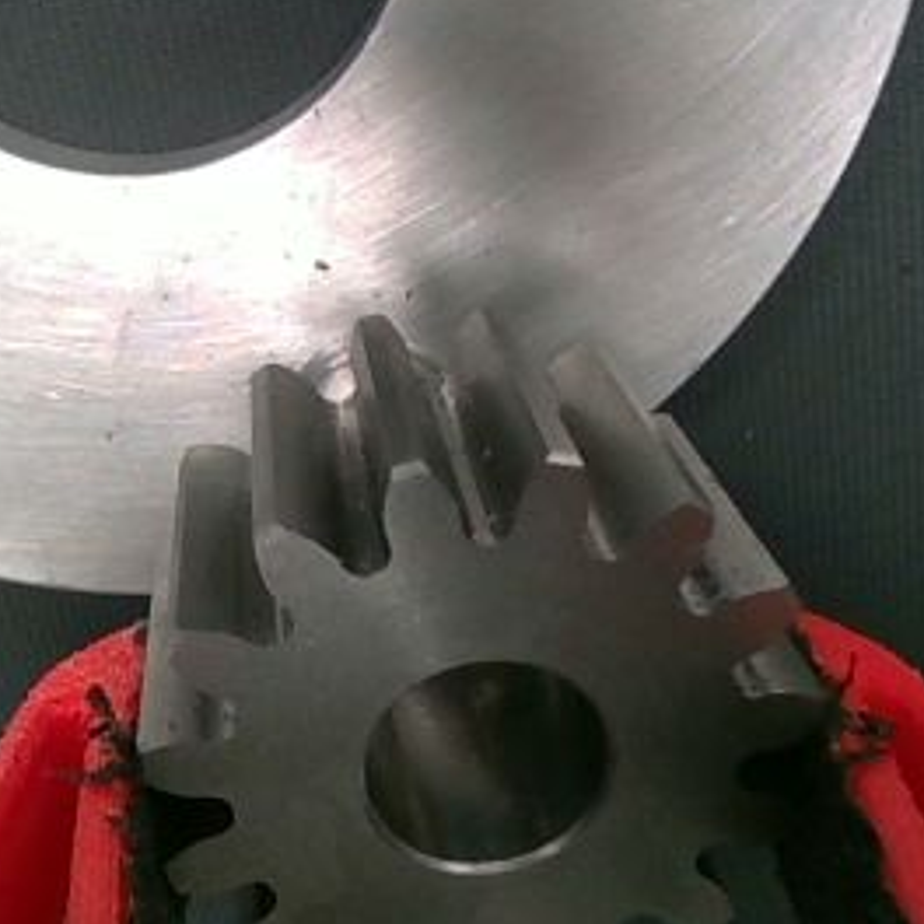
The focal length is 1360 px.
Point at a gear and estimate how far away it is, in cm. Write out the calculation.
Position in the image: (470, 656)
Opposite edges: (156, 607), (782, 741)
Size in the image = √((782 − 156)² + (741 − 607)²) = 640 px
Physical size ≈ 3.8 cm
Distance from the camera = focal length × physical size / size in the image = 1360 × 3.8 / 640 = 8.1 cm
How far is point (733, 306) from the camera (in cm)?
12.4
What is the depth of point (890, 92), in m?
0.12
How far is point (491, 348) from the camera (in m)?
0.10
